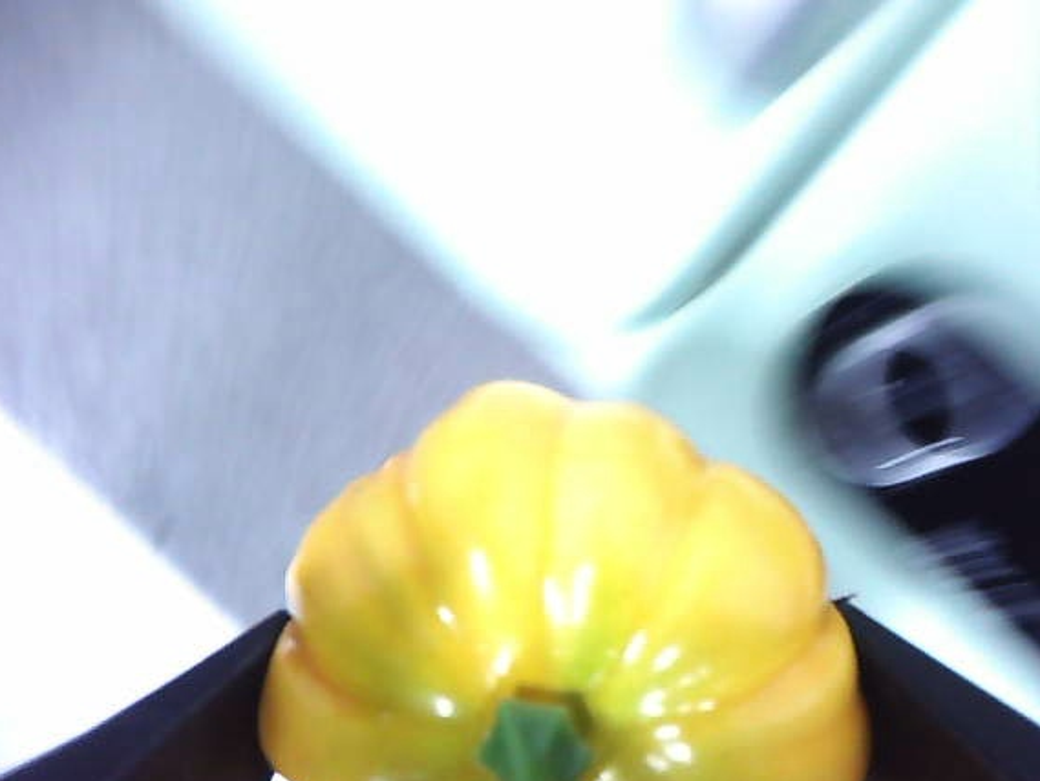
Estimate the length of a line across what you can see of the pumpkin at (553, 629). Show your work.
Real span ≈ 7.1 cm
Edges: (286, 629), (847, 629)
Span in the image = 847 - 286 = 561 px
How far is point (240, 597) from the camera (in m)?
0.280
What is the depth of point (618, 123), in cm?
20.7
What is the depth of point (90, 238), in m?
0.274
